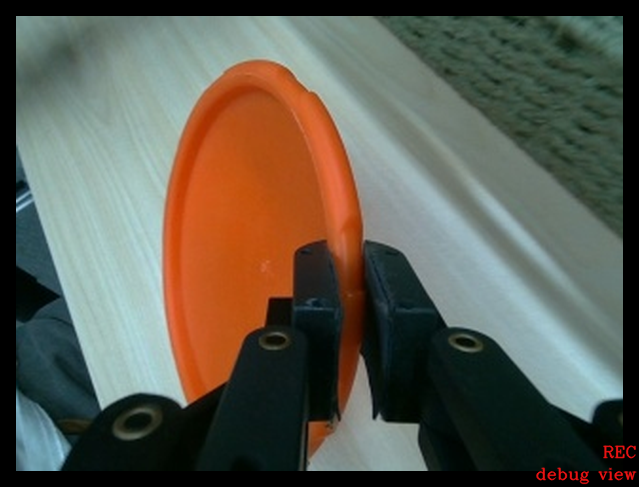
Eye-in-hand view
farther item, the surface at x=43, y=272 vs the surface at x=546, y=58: The surface at x=43, y=272
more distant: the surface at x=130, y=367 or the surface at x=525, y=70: The surface at x=130, y=367
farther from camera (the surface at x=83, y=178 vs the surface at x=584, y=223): The surface at x=83, y=178
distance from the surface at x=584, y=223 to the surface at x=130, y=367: 231 mm
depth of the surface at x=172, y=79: 281 mm
